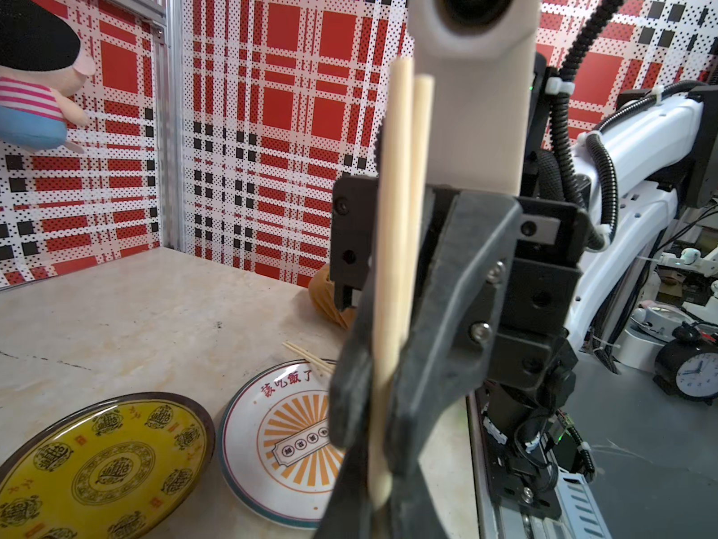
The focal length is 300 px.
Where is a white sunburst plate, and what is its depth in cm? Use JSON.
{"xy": [280, 459], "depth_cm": 30.0}
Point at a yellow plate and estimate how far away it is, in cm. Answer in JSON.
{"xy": [101, 476], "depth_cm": 25.7}
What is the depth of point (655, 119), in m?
0.280
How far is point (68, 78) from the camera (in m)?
0.421
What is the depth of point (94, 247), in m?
0.605
